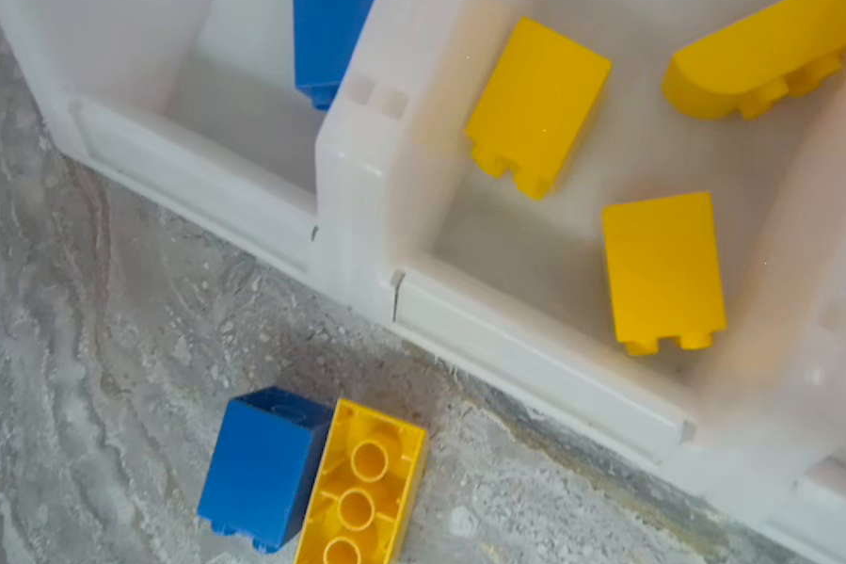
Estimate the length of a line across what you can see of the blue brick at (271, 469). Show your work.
Physical span ≈ 3.5 cm
Endpoints: (213, 453), (314, 482)
Apparent span = √((314 − 213)² + (482 − 453)²) = 105 px
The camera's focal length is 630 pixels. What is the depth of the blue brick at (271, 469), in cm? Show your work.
Distance from the camera = focal length × physical span / apparent span = 630 × 3.5 / 105 = 21.0 cm
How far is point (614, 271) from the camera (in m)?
0.191
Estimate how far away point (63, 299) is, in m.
0.258
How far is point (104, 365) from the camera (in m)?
0.255
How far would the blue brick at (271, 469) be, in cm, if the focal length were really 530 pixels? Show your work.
Distance from the camera = focal length × physical span / apparent span = 530 × 3.5 / 105 = 17.7 cm
